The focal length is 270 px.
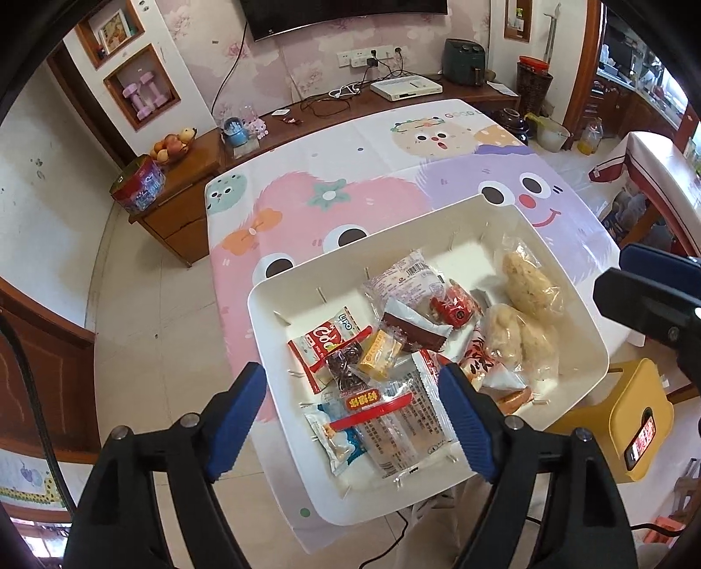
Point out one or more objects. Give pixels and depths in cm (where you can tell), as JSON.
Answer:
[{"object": "yellow stool", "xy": [631, 420]}, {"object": "yellow cake packet", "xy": [380, 353], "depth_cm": 24.6}, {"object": "red-and-white biscuit packet", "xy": [329, 342], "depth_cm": 30.7}, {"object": "white tray", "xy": [263, 298], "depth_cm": 27.6}]

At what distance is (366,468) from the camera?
0.814ft

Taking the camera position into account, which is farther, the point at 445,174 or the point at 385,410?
the point at 445,174

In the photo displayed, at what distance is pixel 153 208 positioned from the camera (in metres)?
0.89

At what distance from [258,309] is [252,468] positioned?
898 mm

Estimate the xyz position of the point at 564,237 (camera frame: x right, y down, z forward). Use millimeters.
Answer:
(347, -95, 325)

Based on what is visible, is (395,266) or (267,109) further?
(267,109)

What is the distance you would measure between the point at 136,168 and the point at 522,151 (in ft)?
4.50

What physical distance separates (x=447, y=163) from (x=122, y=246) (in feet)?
7.50

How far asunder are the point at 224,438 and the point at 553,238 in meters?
0.46

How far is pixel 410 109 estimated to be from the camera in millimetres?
515

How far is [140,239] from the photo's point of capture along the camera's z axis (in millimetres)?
1513

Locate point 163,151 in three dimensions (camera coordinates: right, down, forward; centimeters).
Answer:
(-83.0, -64.8, 86.5)

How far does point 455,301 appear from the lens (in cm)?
28.5

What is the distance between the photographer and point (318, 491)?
0.19m

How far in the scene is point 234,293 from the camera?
0.37m

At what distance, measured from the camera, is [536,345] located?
229 millimetres

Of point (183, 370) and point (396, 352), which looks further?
point (183, 370)
